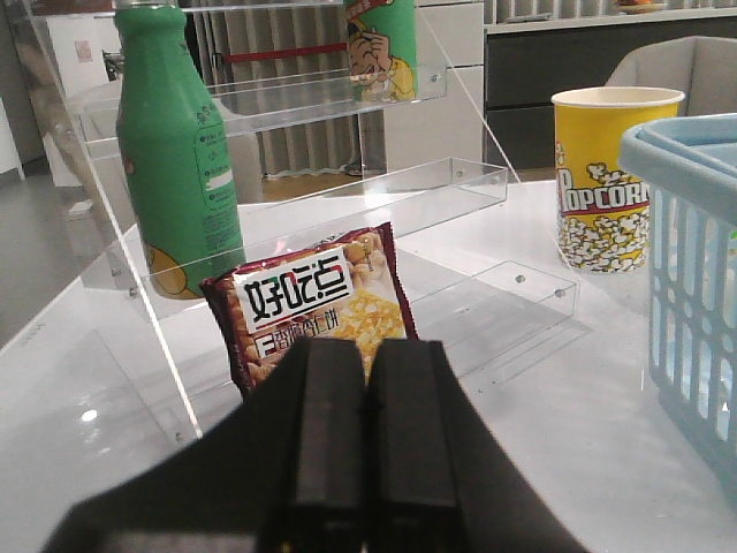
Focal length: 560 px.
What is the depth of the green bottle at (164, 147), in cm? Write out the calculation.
Physical size ≈ 6.4 cm
Edges: (121, 155), (227, 137)
Apparent size = √((227 - 121)² + (155 - 137)²) = 108 px
Distance from the camera = focal length · physical size / apparent size = 560 · 6.4 / 108 = 33.2 cm
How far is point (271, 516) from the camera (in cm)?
6.5
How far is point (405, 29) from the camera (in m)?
0.508
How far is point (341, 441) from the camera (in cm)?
8.3
